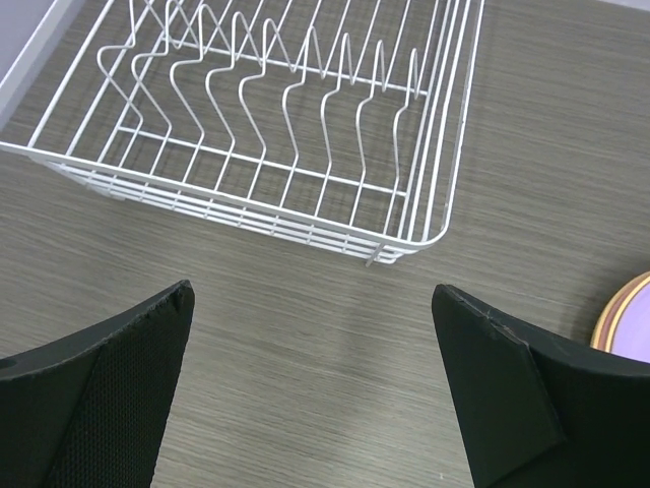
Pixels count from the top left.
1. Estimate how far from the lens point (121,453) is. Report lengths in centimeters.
Somewhere near 9.5 centimeters.
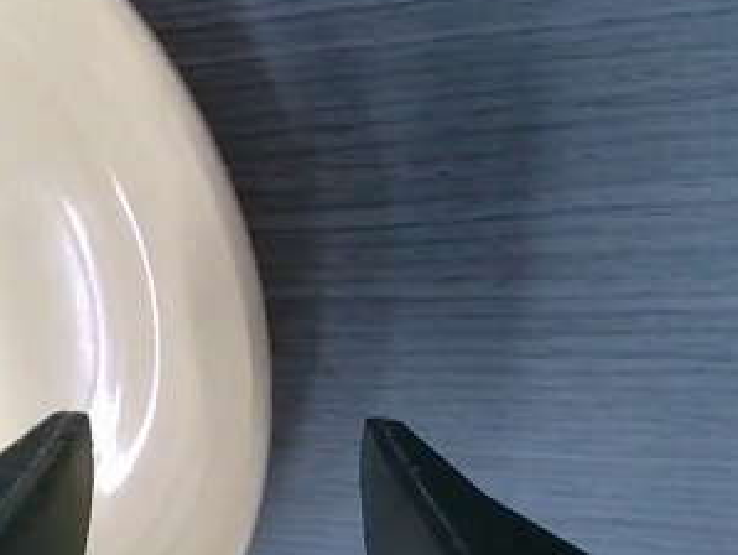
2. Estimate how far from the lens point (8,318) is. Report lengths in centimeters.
Somewhere near 18.6 centimeters.
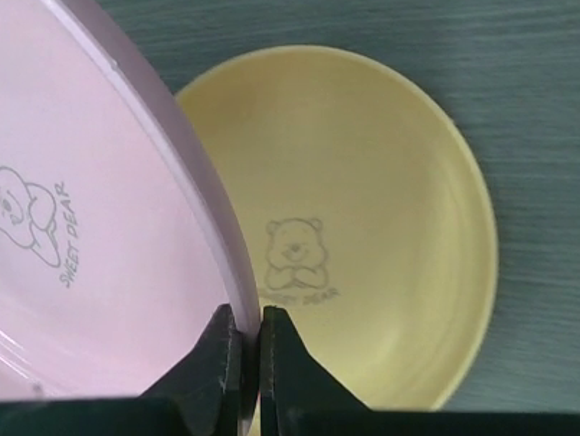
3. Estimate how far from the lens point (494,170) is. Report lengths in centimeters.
Somewhere near 25.0 centimeters.
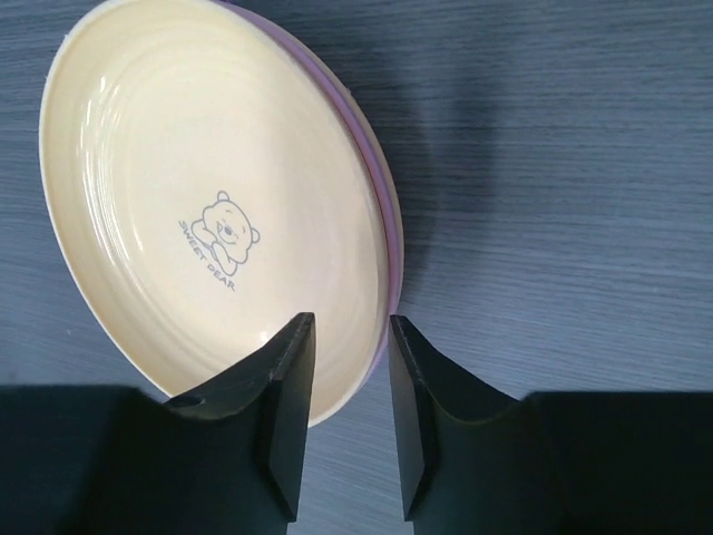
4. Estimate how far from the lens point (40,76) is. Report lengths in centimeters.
Somewhere near 25.3 centimeters.
